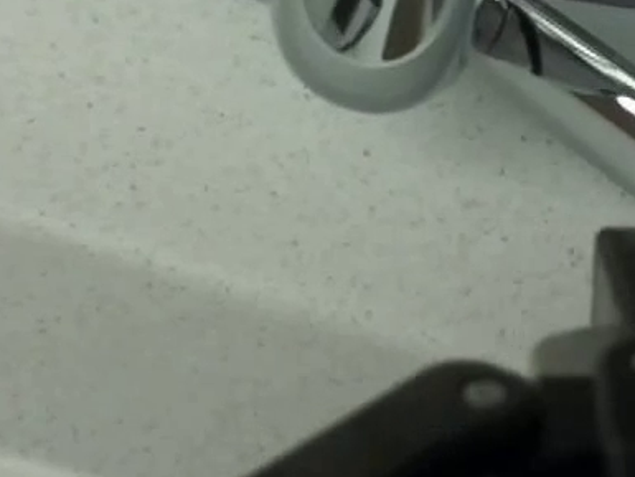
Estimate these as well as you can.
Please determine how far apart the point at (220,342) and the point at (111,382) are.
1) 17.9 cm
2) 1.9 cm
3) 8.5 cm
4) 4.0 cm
4) 4.0 cm
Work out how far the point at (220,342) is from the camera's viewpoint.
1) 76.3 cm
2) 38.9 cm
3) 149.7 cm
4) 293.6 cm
2) 38.9 cm
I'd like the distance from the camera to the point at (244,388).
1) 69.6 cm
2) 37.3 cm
2) 37.3 cm
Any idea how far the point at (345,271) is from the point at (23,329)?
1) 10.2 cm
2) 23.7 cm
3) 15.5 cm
1) 10.2 cm
